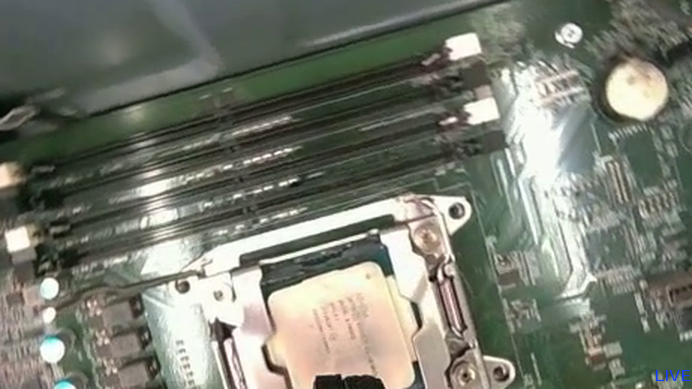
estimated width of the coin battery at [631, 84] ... 0.023 m.
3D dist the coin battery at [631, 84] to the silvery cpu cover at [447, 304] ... 0.093 m.
